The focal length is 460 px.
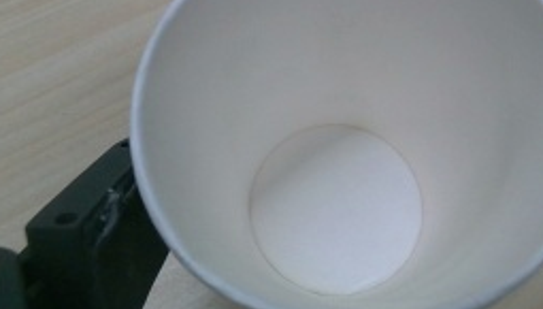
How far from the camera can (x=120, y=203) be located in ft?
0.24

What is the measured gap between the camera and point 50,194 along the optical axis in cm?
15.3

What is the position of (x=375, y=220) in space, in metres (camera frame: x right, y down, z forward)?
(0.030, 0.019, 0.131)

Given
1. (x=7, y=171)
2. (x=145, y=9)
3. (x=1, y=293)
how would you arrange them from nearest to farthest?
(x=1, y=293), (x=7, y=171), (x=145, y=9)

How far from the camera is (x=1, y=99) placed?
16.6cm

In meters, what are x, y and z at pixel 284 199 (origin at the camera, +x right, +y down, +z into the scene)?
(0.004, 0.013, 0.137)

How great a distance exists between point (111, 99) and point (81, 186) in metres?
0.10

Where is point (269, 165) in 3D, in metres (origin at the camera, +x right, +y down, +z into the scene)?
(0.000, 0.003, 0.142)

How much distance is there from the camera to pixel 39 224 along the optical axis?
0.07 metres

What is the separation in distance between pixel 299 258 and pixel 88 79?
99 millimetres

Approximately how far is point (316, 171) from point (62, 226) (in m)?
0.09

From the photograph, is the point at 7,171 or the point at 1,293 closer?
the point at 1,293

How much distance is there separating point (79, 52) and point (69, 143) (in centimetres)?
3.6

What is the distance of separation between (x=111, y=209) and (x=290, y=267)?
0.07m

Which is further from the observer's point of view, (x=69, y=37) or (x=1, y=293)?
(x=69, y=37)

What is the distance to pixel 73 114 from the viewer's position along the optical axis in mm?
163

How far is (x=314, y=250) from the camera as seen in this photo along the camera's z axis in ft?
0.42

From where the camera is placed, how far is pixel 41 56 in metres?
0.17

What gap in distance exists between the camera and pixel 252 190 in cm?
13.9

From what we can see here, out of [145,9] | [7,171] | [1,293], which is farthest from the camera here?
[145,9]

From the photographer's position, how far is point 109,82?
0.17 metres

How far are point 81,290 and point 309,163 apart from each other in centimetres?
8.4
